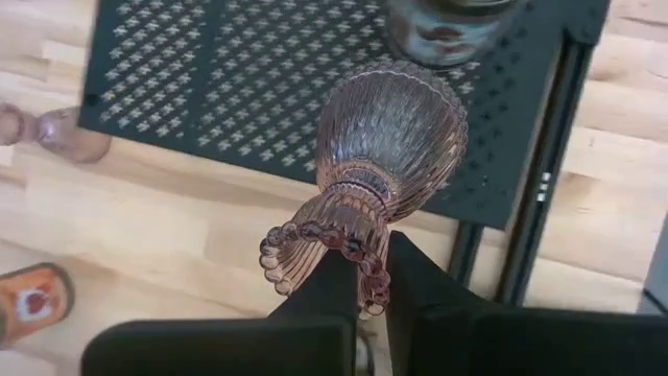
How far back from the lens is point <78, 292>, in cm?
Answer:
Estimated at 41.6 cm.
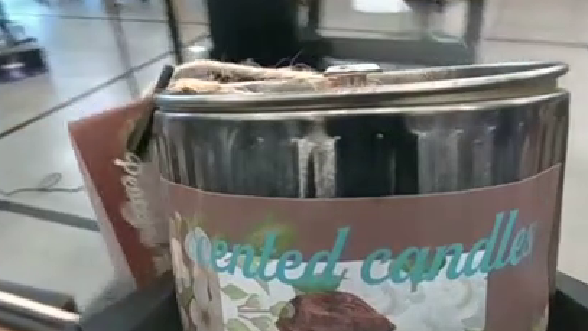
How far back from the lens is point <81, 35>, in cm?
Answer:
Estimated at 513.0 cm.
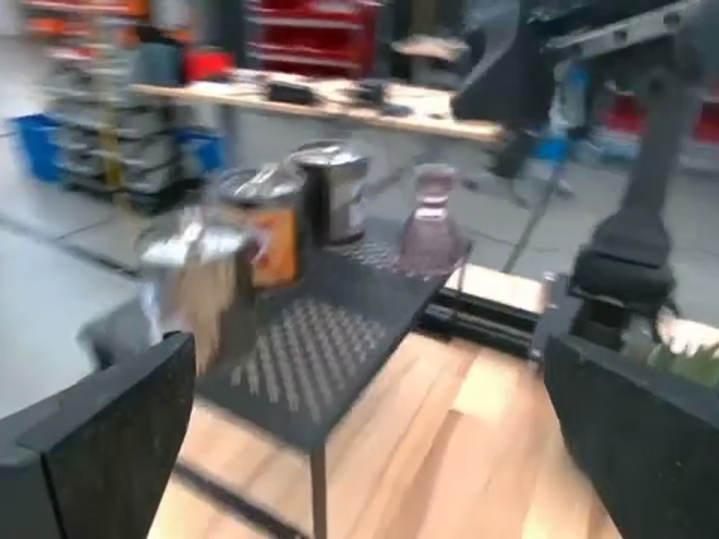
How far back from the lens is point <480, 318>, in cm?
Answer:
Estimated at 61.2 cm.
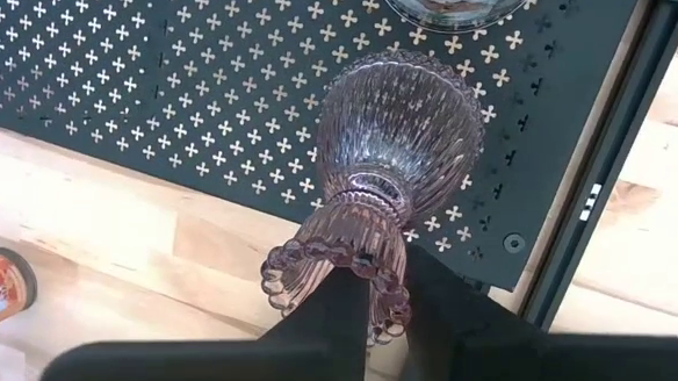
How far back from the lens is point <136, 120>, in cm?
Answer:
Estimated at 19.9 cm.
